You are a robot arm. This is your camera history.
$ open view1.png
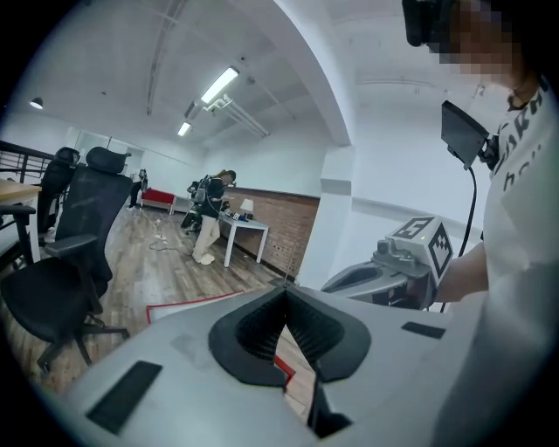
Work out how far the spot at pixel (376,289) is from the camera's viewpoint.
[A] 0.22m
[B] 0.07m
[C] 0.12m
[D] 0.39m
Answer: [C]
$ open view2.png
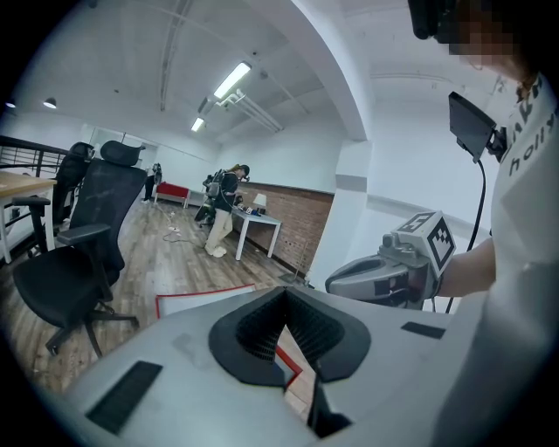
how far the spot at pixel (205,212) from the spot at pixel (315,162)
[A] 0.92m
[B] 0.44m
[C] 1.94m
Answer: [C]
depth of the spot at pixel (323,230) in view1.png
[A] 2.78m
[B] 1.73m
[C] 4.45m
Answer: [B]
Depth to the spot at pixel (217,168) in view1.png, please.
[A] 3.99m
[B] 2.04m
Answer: [A]
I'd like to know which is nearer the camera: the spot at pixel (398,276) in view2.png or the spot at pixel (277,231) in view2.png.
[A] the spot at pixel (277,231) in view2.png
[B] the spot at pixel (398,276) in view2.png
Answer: [B]
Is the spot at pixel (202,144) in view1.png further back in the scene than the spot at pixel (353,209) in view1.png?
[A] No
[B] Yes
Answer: [B]
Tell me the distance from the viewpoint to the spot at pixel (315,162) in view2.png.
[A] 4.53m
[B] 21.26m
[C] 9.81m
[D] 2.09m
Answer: [D]
